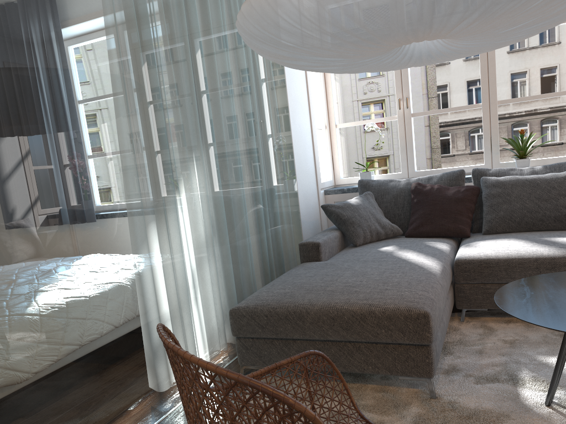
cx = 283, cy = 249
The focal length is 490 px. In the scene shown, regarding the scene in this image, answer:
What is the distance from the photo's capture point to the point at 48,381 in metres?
1.67

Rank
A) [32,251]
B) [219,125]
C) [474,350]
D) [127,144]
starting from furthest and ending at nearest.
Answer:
[219,125], [474,350], [127,144], [32,251]

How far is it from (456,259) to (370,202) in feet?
3.26

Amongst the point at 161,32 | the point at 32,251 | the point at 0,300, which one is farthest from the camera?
the point at 161,32

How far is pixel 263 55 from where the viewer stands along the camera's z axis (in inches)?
82.0

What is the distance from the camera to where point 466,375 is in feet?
7.41

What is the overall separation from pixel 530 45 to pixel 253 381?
5954 centimetres

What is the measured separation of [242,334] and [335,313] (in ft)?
1.63

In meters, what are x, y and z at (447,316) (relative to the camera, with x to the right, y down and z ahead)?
(0.87, 0.35, 2.57)

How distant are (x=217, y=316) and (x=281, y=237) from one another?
3.24ft

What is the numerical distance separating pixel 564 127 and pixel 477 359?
184 ft

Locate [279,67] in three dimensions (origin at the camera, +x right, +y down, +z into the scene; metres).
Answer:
(-0.03, -1.33, 3.56)

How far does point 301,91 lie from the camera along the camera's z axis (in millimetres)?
3951

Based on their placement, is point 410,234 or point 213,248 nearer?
point 213,248

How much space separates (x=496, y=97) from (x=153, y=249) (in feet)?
10.4

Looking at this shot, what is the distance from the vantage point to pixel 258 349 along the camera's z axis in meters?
2.38

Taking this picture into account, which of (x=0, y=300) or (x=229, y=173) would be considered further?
(x=229, y=173)

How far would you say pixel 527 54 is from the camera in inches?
1993

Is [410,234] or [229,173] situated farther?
[410,234]

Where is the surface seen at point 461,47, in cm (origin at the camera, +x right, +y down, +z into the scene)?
(74, -83, 201)

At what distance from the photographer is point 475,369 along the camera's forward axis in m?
2.31

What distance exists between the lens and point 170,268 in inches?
90.6

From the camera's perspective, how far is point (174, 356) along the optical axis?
104cm
